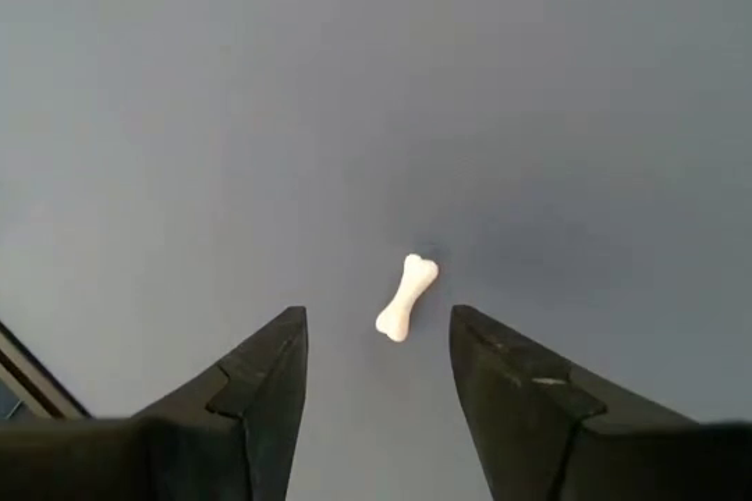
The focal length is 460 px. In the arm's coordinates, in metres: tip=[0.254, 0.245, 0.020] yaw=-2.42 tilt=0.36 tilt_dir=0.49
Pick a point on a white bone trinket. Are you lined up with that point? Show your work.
White bone trinket: at (404, 295)
Where the gripper would land: (408, 287)
Gap right in the image ≈ -0.001 m
Gap up in the image ≈ -0.003 m
Image right, in the arm's axes = (cos(yaw), sin(yaw)) = (cos(-2.42), sin(-2.42)) = (-0.751, -0.661)
Image up, in the arm's axes = (-sin(yaw), cos(yaw)) = (0.661, -0.751)
Move = gap right × image right + gap up × image up = -0.001 × (-0.751, -0.661) + (-0.003) × (0.661, -0.751) = (-0.001, 0.003) m
Target = tip + move = (0.254, 0.245) + (-0.001, 0.003) = (0.253, 0.248) m
Length of the move = √((-0.001)² + 0.003²) = 0.003 m
Lined up (within 0.02 m)? 0.003 < 0.02, so yes
